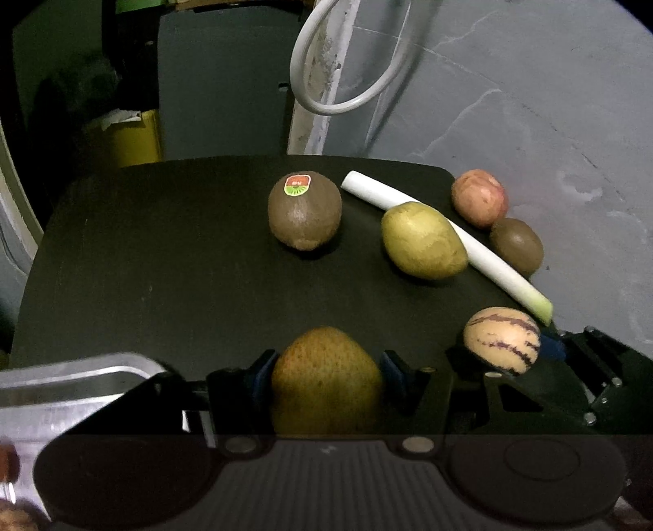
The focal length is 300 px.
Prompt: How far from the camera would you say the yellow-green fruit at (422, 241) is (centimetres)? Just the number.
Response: 20.1

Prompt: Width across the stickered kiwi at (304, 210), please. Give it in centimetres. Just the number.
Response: 5.3

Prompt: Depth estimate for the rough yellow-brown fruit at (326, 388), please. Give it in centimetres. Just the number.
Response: 11.5

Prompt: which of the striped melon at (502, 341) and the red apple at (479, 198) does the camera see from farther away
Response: red apple

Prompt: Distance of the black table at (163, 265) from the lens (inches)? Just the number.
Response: 7.7

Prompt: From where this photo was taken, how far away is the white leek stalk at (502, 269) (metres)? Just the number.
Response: 0.244

